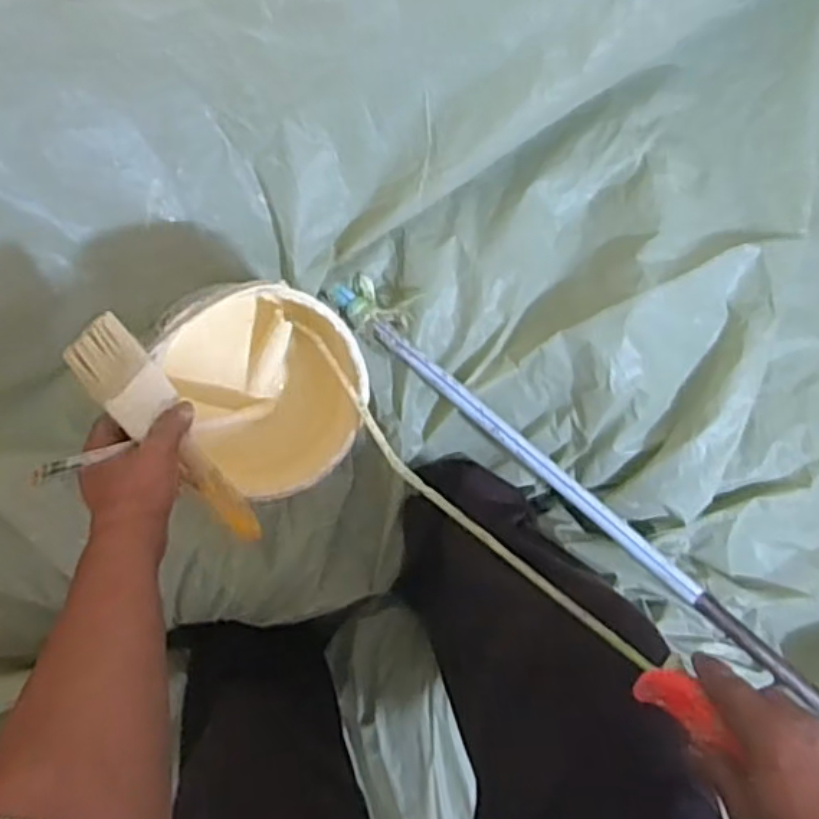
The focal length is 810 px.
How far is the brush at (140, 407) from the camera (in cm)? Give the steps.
Edges: (83, 330), (255, 539)
Real span across the line of sight: about 19.9 cm
Span in pixels = sqrt((255 - 83)^2 + (539 - 330)^2) = 271 px
Distance = focal length * real span / span in pixels = 810 * 19.9 / 271 = 59.5 cm
